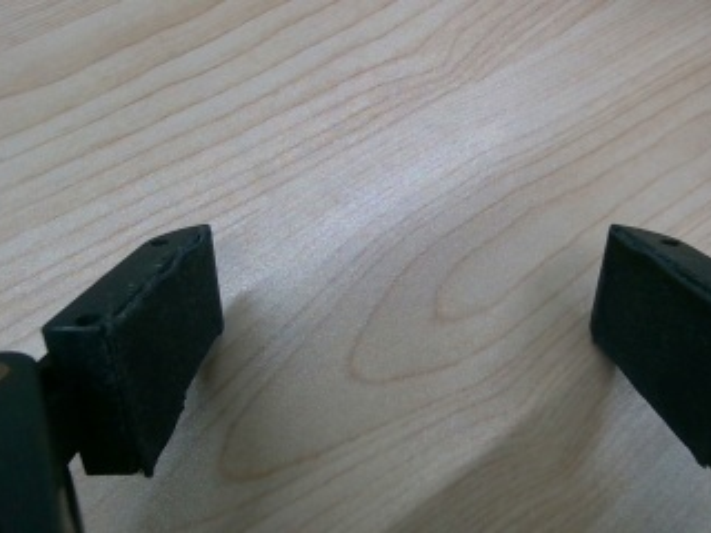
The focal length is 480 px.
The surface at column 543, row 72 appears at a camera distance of 0.130 metres.
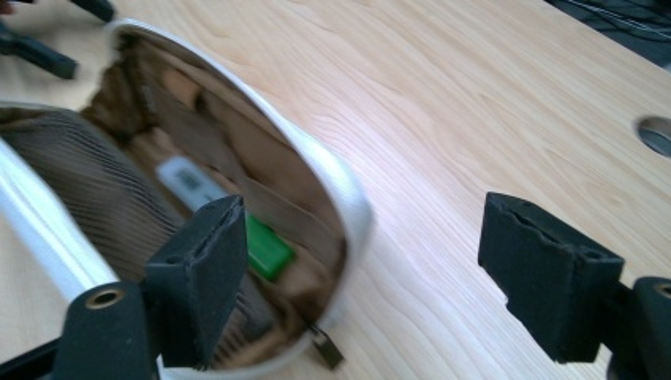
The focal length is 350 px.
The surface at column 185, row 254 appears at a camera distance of 0.068 metres.
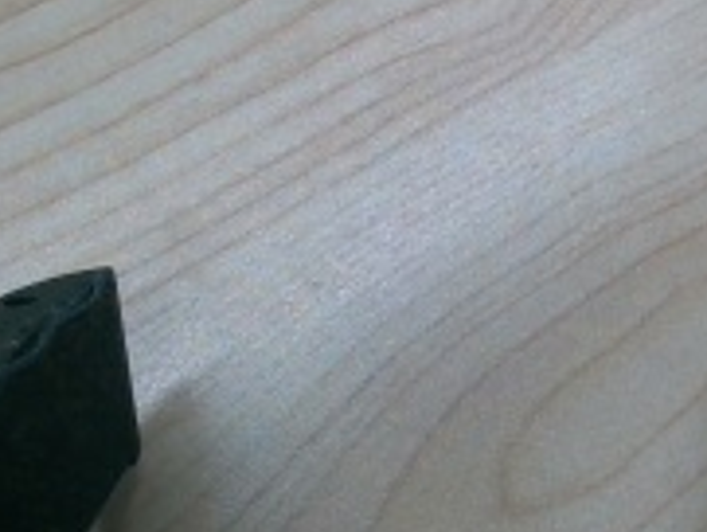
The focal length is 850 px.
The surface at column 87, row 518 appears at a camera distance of 0.083 metres.
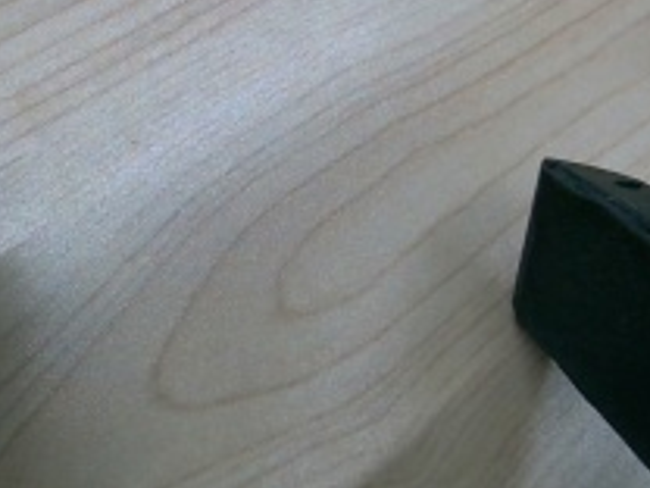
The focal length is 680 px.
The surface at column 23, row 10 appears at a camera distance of 0.113 metres.
